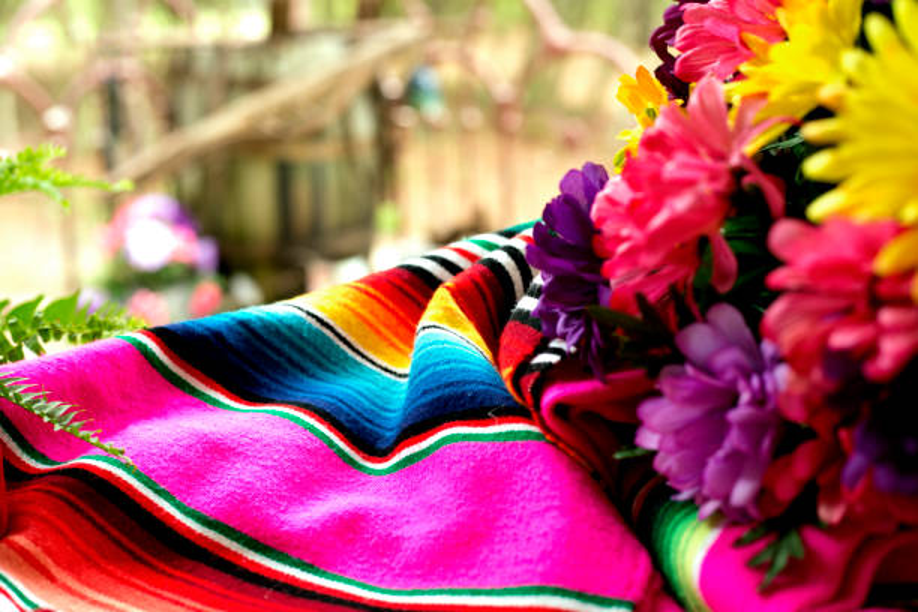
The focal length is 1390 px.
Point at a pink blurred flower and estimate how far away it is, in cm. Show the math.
Position in the image: (680, 197)
Endpoints: (614, 305), (743, 101)
Apparent span = √((743 − 614)² + (305 − 101)²) = 241 px
Real span ≈ 11.5 cm
Distance from the camera = focal length × real span ÷ apparent span = 1390 × 11.5 ÷ 241 = 66.3 cm
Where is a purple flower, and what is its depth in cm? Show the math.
Position in the image: (716, 416)
Endpoints: (708, 515), (725, 305)
Apparent span = √((725 − 708)² + (515 − 305)²) = 211 px
Real span ≈ 10.0 cm
Distance from the camera = focal length × real span ÷ apparent span = 1390 × 10.0 ÷ 211 = 65.9 cm
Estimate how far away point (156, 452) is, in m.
0.798
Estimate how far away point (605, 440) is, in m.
0.756
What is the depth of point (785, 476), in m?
0.645
